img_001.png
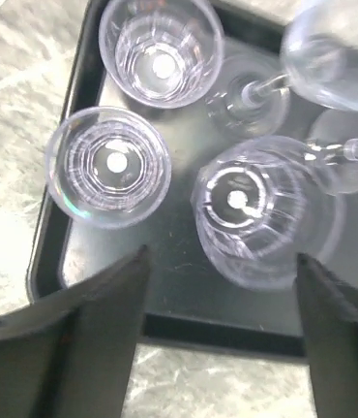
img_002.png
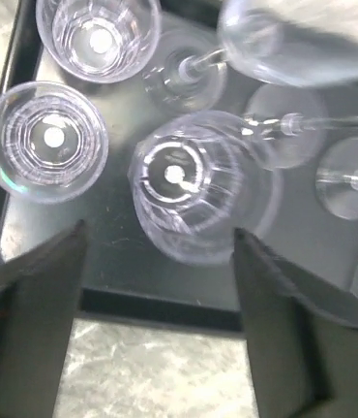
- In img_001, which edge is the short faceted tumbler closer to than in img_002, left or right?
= right
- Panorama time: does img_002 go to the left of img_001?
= no
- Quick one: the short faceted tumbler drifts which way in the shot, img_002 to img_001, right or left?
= right
